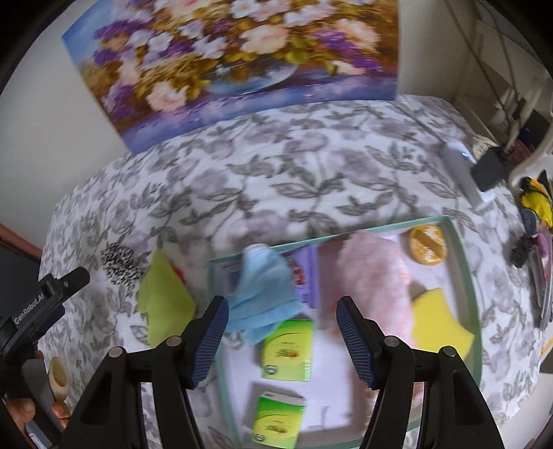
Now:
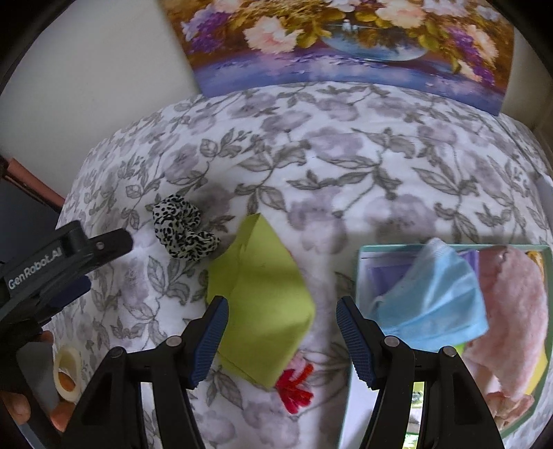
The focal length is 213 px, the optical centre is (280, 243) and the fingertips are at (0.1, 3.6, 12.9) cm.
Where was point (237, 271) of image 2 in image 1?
[148, 291]
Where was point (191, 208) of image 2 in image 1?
[124, 250]
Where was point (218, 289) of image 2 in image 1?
[142, 303]
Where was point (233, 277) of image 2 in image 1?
[148, 292]
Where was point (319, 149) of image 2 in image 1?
[198, 191]
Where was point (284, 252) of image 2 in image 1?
[173, 273]
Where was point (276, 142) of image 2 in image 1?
[174, 190]
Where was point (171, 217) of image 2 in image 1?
[110, 259]
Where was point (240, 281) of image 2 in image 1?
[150, 297]
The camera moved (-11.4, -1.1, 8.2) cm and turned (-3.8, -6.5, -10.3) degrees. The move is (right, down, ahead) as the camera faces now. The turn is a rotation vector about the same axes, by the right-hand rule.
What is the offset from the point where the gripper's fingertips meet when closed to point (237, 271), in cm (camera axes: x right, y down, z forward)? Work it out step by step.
In image 1: (148, 291)
Lens distortion: too large to triangulate
Depth by eye ≈ 17.8 cm
Right of the camera = (x − centre x) × depth / focal length = (237 − 280) × 17.8 / 213 = -3.6 cm
Down from the camera = (y − centre y) × depth / focal length = (271 − 243) × 17.8 / 213 = 2.3 cm
Offset = (right, down, depth) − fingertips = (-3.6, 2.3, 17.8) − (0.1, 3.6, 12.9) = (-3.7, -1.3, 4.9) cm
Between the fingers? no
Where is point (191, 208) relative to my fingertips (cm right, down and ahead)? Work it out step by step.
In image 1: (124, 250)
Lens distortion: too large to triangulate
Depth by eye ≈ 21.0 cm
Right of the camera ≈ -9.4 cm
Down from the camera ≈ -3.7 cm
Offset = (right, down, depth) − fingertips = (-9.4, -3.7, 21.0) − (0.1, 3.6, 12.9) = (-9.5, -7.3, 8.1) cm
Between the fingers? no
